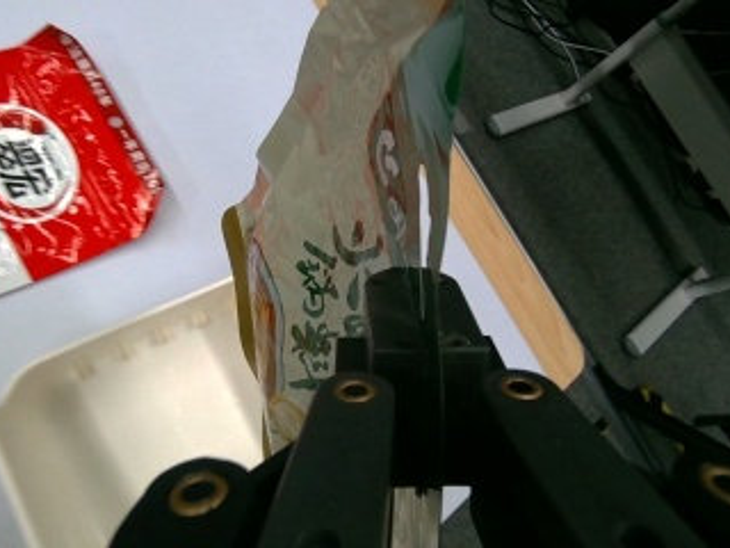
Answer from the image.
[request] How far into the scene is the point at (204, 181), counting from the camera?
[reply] 37.8 cm
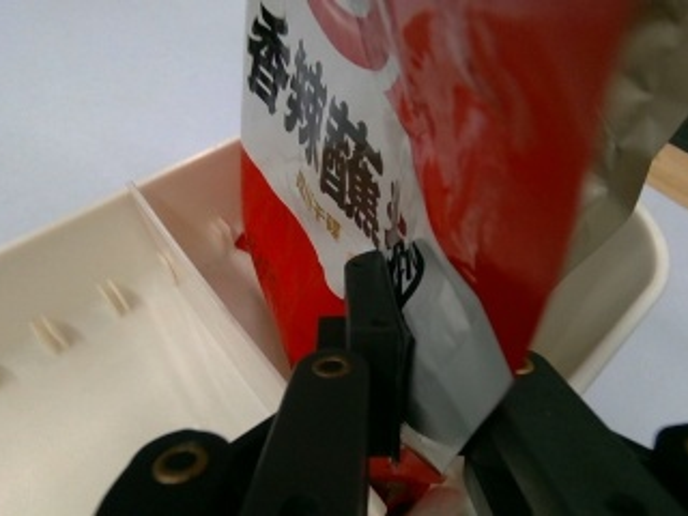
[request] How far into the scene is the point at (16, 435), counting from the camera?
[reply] 16.4 cm
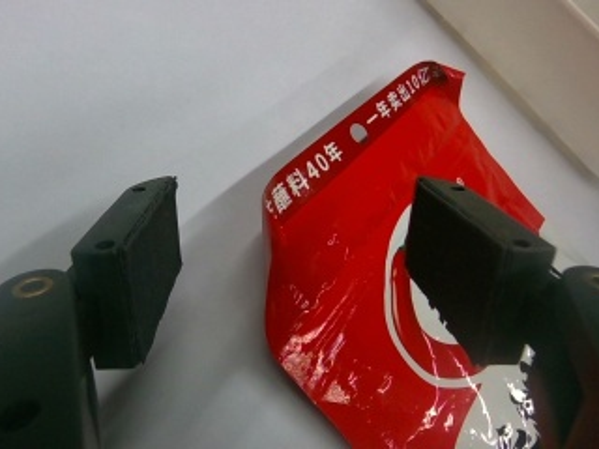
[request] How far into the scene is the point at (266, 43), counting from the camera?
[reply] 17.6 cm
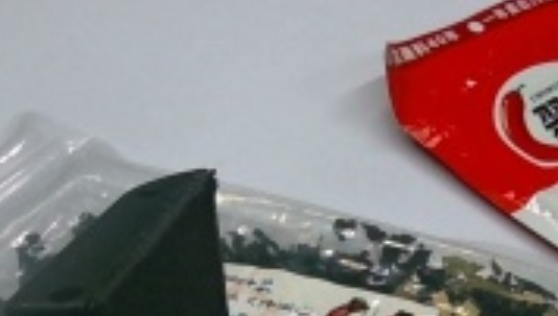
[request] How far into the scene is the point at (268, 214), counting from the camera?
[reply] 25.8 cm
